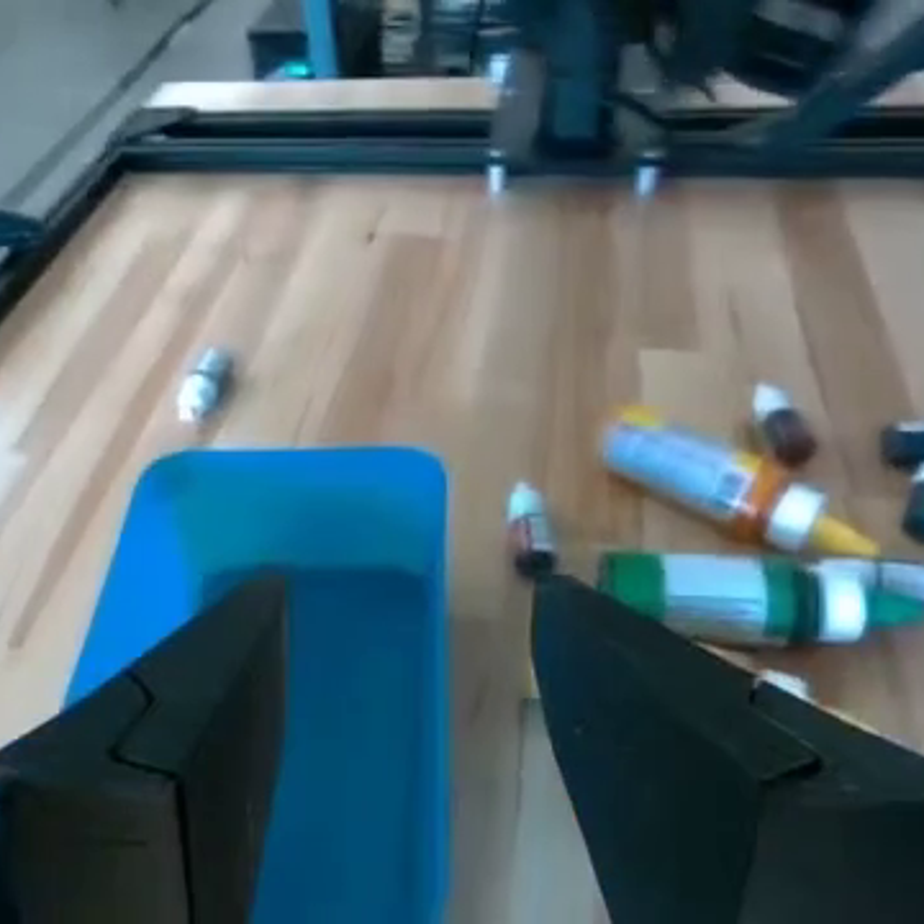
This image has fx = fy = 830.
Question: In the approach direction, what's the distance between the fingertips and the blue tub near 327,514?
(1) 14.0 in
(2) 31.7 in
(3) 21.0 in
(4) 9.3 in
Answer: 4

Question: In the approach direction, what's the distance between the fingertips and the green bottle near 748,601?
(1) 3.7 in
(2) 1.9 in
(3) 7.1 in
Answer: 3

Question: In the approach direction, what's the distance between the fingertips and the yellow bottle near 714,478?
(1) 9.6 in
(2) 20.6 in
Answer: 1

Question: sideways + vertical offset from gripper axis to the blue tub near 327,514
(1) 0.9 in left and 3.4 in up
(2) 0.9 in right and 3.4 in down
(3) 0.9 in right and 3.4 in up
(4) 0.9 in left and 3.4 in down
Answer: 4

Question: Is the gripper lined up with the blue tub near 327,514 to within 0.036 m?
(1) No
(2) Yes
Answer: 1

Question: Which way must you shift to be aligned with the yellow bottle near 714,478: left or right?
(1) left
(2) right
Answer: 2

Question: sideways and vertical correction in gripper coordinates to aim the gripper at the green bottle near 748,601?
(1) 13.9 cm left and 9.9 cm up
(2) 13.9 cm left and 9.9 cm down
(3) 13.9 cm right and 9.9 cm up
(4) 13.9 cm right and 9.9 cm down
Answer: 4

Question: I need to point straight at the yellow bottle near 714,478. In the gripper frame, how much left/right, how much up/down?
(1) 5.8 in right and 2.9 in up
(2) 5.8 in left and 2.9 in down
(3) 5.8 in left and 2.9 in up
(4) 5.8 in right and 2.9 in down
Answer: 4

